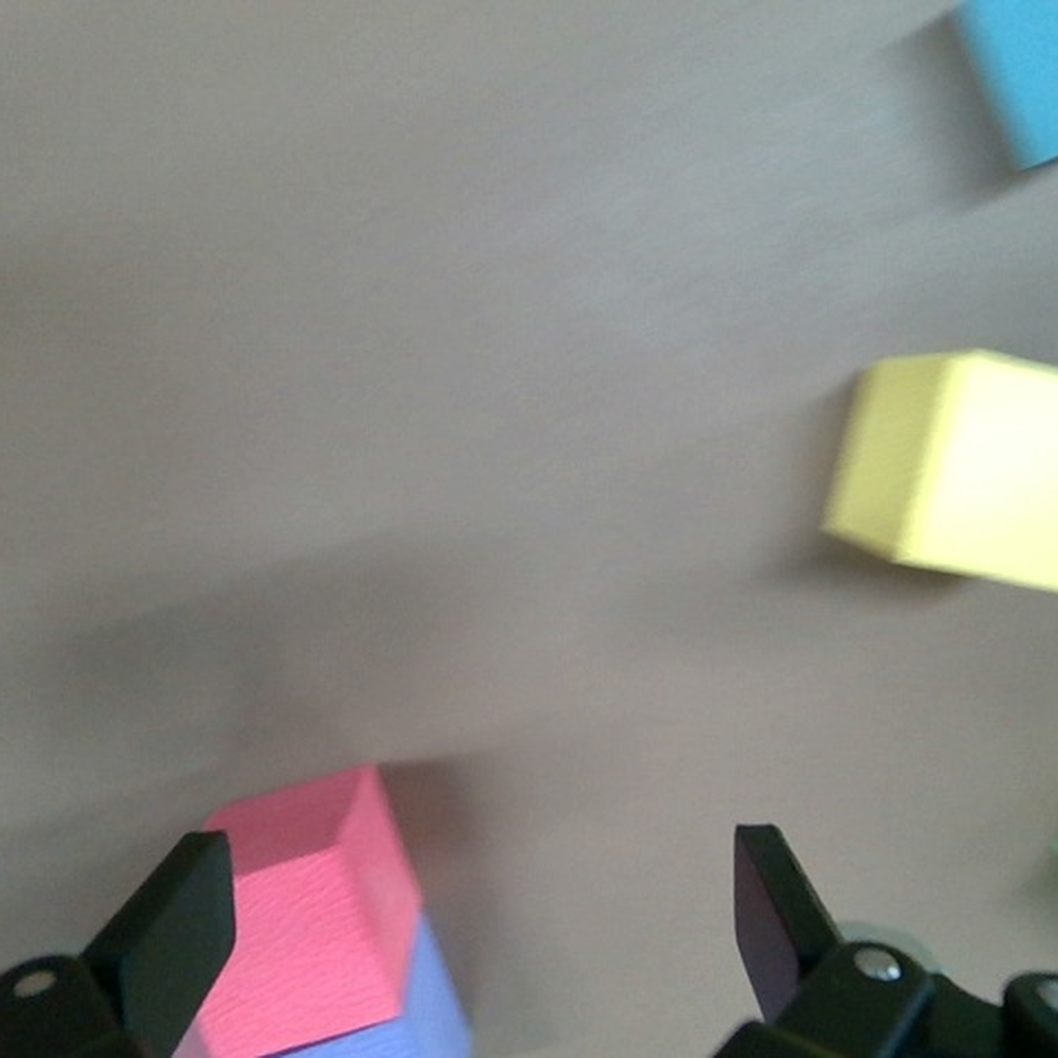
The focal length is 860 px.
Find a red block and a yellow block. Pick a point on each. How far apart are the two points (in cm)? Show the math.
Red block: at (327, 887), depth ≈ 25.1 cm
Yellow block: at (988, 463), depth ≈ 24.7 cm
Offset across the image ≈ 23.0 cm
Depth offset = 25.1 - 24.7 = 0.4 cm
Total distance = √(offset across the image² + depth offset²) = √(23.0² + 0.4²) = 23.0 cm
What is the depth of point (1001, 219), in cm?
29.0
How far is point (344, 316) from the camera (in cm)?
28.4
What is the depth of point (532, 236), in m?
0.284
